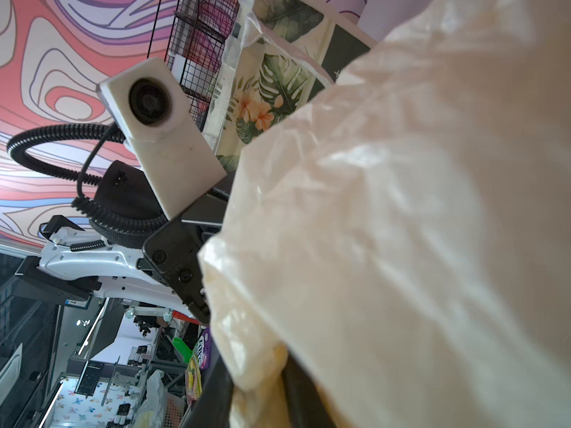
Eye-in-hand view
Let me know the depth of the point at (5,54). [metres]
0.477 m.
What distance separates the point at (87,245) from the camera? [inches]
11.3 in.
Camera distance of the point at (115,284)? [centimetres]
37.2 cm.
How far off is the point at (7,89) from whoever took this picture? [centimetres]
50.0 cm.
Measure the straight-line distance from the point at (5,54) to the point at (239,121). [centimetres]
65.1 cm.
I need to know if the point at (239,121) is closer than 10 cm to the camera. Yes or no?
No.
